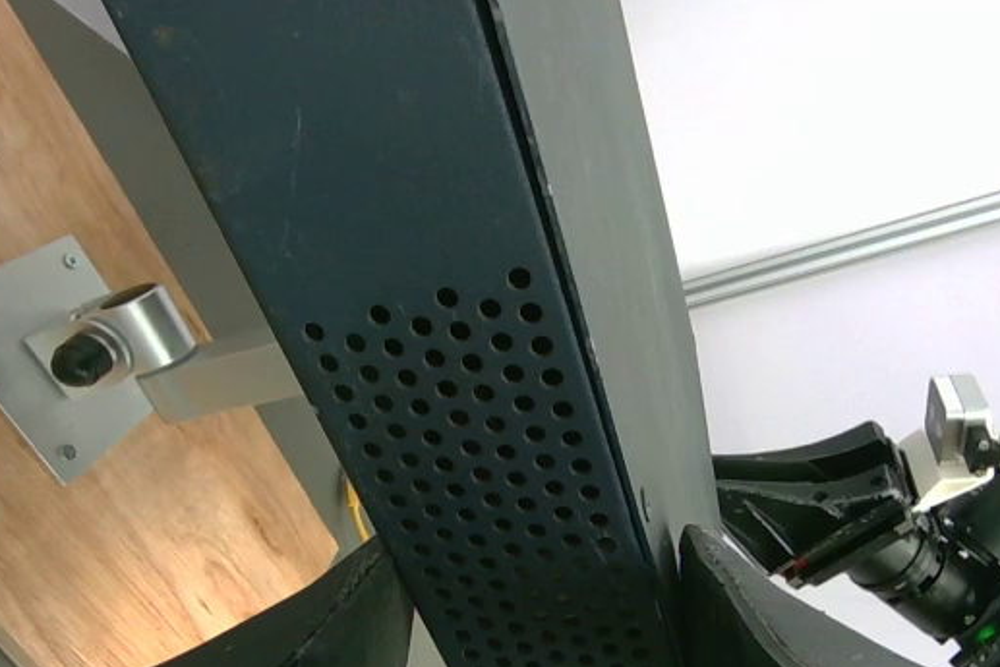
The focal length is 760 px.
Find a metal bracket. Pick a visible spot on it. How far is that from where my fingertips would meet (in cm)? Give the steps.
Where the fingertips would meet: pixel (544, 543), depth ≈ 14.9 cm
Metal bracket: pixel (84, 347), depth ≈ 34.3 cm
Forward = object depth - fingertip depth = 34.3 - 14.9 = 19.4 cm
Right of the fingertips ≈ -20.9 cm
Down from the fingertips ≈ -6.4 cm
Straight-line distance = sqrt(forward^2 + right^2 + down^2) = sqrt(19.4^2 + (-20.9)^2 + (-6.4)^2) = 29.2 cm
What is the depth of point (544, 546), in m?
0.122
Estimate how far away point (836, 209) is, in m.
0.902
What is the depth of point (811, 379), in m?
0.944
